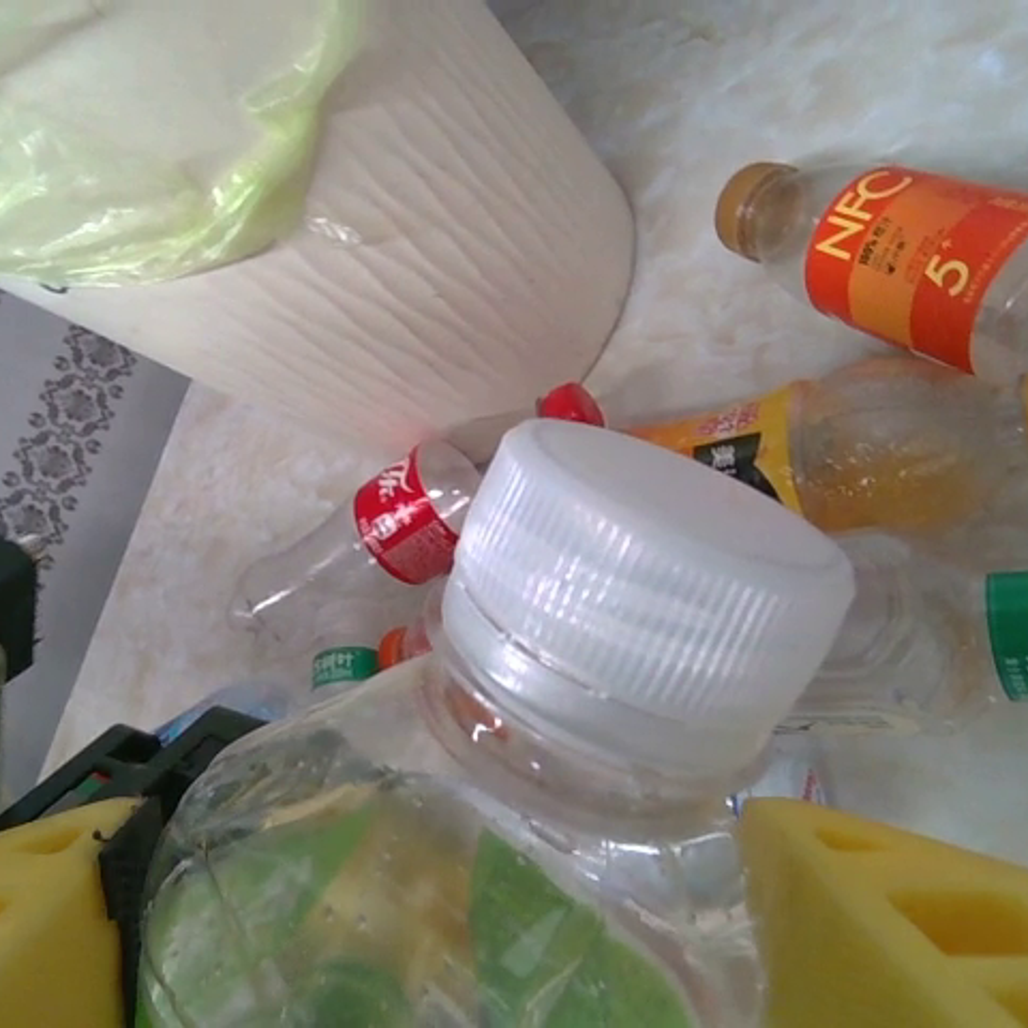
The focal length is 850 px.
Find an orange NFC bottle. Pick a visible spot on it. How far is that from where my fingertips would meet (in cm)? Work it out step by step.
Where the fingertips would meet: at (449, 841), depth ~ 9.3 cm
Orange NFC bottle: at (992, 279), depth ~ 24.9 cm
Ahead = object depth - fingertip depth = 24.9 - 9.3 = 15.6 cm
Right of the fingertips ~ 16.3 cm
Down from the fingertips ~ -10.8 cm
Straight-line distance = sqrt(ahead**2 + right**2 + down**2) = sqrt(15.6**2 + 16.3**2 + (-10.8)**2) = 25.0 cm
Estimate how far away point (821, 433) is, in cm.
27.3
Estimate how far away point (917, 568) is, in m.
0.249
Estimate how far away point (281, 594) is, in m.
0.463
